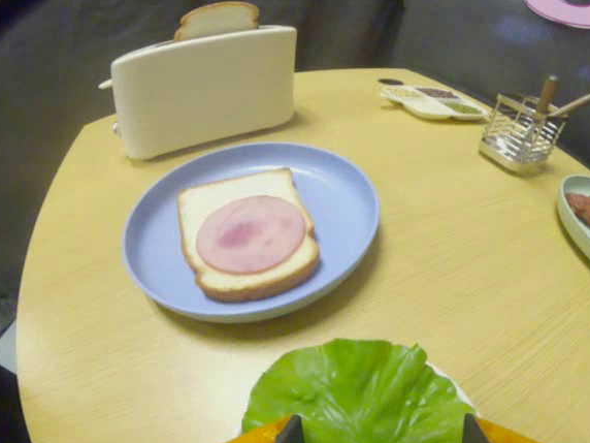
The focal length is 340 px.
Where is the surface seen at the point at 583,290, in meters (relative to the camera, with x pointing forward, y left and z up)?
(0.226, -0.266, -0.062)

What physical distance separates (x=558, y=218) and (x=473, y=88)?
592 millimetres

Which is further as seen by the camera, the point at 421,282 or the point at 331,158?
the point at 331,158

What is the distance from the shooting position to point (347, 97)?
0.585 meters

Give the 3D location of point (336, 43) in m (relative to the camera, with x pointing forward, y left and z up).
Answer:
(0.915, -0.071, 0.639)

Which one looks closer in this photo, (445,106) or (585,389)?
(585,389)

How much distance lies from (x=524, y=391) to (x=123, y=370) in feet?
0.970

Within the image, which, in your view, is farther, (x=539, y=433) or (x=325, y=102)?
(x=325, y=102)

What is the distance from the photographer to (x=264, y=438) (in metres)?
0.110

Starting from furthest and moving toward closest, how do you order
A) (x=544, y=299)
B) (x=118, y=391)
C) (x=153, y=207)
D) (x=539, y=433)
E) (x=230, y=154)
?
(x=230, y=154) > (x=153, y=207) > (x=544, y=299) > (x=118, y=391) > (x=539, y=433)

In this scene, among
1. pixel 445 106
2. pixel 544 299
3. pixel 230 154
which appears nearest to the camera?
pixel 544 299

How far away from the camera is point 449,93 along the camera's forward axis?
0.598m

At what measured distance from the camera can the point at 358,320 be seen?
0.743 feet

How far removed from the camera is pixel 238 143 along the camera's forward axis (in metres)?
0.431

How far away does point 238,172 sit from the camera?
1.151ft

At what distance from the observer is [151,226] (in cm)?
29.4

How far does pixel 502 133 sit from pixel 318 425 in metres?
0.430

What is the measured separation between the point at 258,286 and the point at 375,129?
13.54 inches

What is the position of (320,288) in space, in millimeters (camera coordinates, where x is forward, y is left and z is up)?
(215, -16, -49)

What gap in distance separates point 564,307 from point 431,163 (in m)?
0.254

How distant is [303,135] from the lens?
451mm

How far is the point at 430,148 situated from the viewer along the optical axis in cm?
42.8

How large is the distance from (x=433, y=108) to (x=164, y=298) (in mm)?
500
